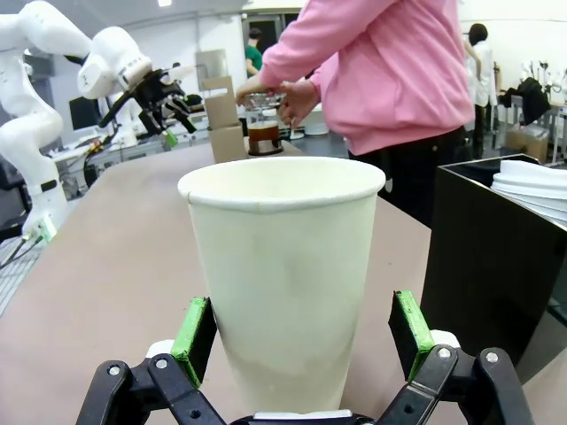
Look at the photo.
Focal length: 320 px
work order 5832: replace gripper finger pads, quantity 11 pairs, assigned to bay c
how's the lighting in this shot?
bright indoor lighting
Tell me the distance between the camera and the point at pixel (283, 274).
About 9.6 cm from the camera.
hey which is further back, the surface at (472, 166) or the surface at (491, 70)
The surface at (491, 70) is farther.
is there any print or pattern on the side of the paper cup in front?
no, the side of the cup is plain with no print on it.
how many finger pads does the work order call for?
11 pairs
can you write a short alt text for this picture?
a robot gripper's view of a pale paper cup on a table, with a person in a pink top and a white robot arm behind it.
